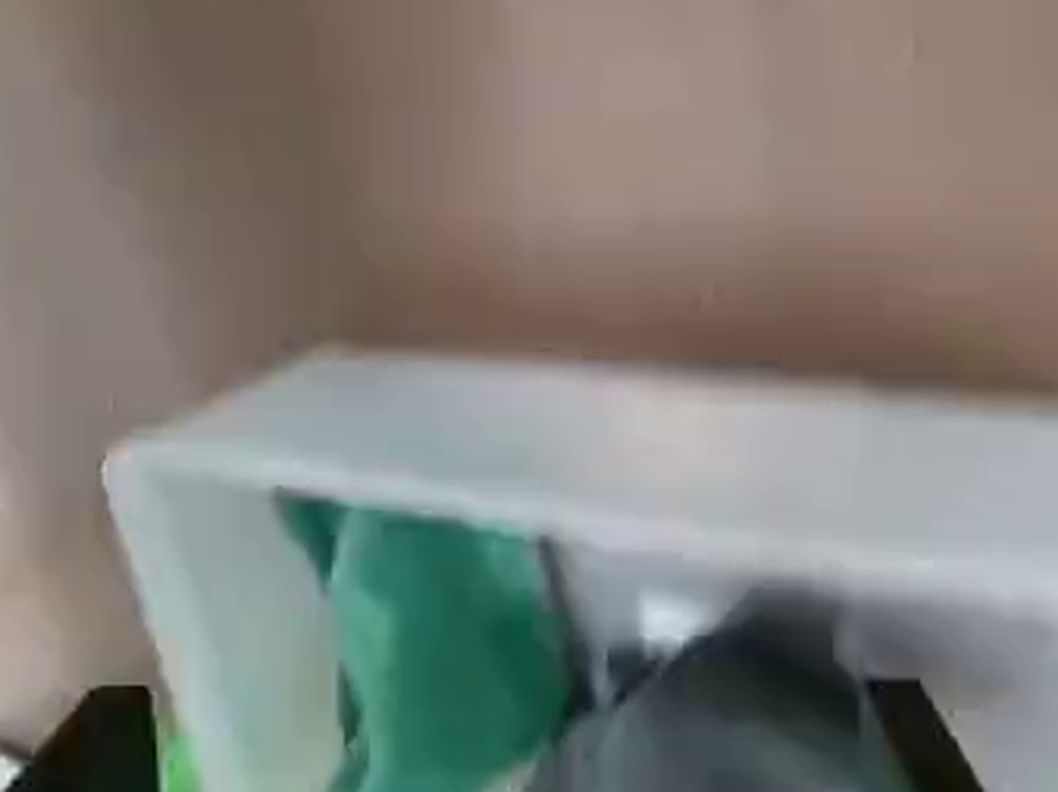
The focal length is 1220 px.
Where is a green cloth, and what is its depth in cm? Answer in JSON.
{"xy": [452, 658], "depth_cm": 44.6}
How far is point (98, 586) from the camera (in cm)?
62.6
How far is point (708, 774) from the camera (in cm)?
38.5
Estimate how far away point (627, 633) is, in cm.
45.4
